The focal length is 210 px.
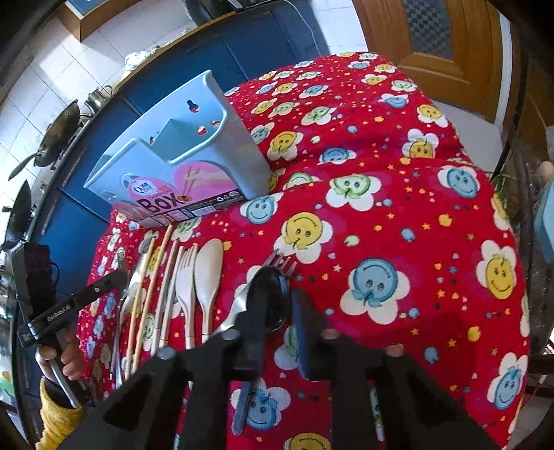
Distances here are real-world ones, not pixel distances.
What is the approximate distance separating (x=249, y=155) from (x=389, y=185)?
11.7 centimetres

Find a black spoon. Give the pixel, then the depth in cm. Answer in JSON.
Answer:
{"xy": [274, 287], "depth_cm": 12.3}

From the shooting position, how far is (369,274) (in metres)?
0.115

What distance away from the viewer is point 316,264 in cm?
13.2

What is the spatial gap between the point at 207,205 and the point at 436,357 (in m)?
0.213

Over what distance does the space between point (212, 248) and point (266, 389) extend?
0.113 metres

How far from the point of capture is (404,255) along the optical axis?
110mm

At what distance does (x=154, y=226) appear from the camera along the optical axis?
0.788ft

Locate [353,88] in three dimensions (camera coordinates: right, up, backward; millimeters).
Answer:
(96, 193, -206)

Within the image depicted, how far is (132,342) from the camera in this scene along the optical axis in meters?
0.169

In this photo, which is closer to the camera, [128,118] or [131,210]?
[131,210]

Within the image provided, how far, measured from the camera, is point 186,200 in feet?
0.607

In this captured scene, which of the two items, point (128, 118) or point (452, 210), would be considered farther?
point (128, 118)

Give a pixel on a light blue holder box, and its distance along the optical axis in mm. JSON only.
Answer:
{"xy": [194, 149], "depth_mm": 133}

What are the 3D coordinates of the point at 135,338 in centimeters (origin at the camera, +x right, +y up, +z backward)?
(-15.2, -10.5, -17.3)

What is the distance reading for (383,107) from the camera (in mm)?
168

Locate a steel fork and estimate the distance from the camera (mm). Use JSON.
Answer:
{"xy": [284, 261], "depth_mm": 139}

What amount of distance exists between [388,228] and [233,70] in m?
0.971

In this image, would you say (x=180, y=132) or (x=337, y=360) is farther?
(x=180, y=132)

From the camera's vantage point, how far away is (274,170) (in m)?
0.221
